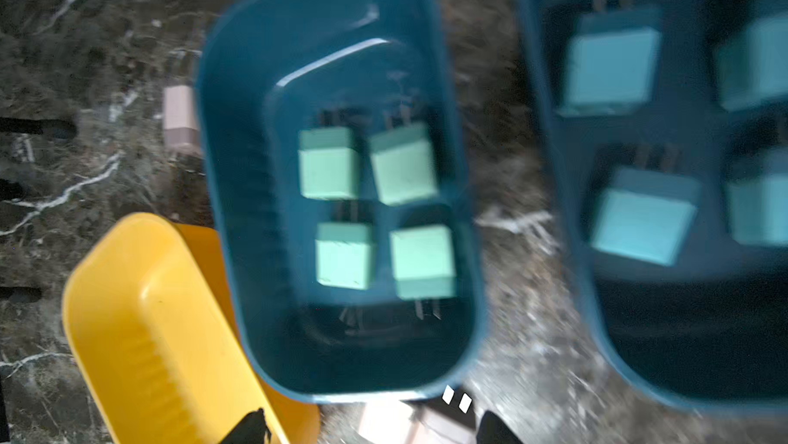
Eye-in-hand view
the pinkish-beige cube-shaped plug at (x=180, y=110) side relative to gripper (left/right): left
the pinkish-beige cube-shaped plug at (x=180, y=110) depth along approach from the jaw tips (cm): 19
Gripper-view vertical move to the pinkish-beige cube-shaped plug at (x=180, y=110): up
